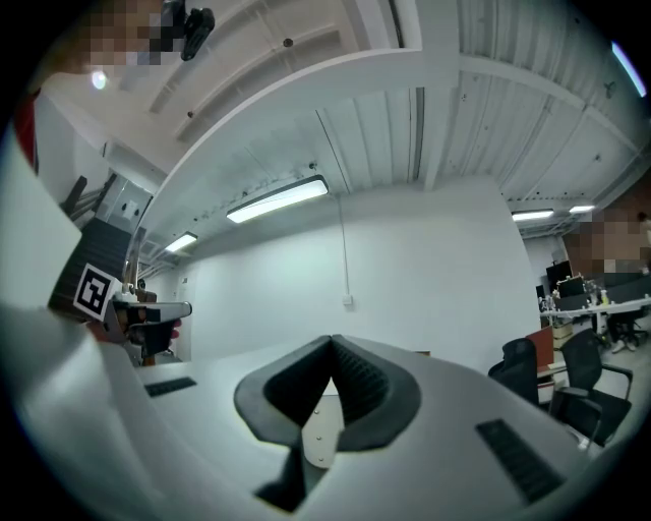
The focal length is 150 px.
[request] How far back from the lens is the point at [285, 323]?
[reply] Approx. 160.2 cm
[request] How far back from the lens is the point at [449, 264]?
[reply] Approx. 122.3 cm
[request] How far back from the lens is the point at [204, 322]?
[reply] Approx. 209.6 cm
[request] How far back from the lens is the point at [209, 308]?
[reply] Approx. 213.9 cm
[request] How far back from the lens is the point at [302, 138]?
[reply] Approx. 113.5 cm
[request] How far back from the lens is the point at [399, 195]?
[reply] Approx. 159.6 cm
